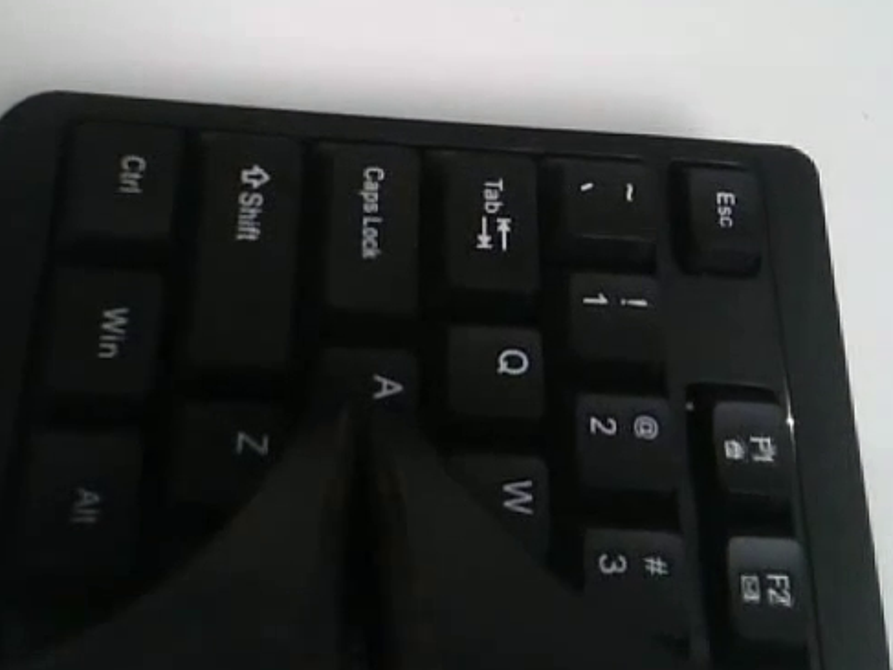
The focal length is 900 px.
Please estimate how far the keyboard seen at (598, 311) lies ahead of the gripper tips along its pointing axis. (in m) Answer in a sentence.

In the pointing direction, the distance still to close between the jaws and the keyboard seen at (598, 311) is 0.026 meters.

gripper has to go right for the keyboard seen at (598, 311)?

Yes.

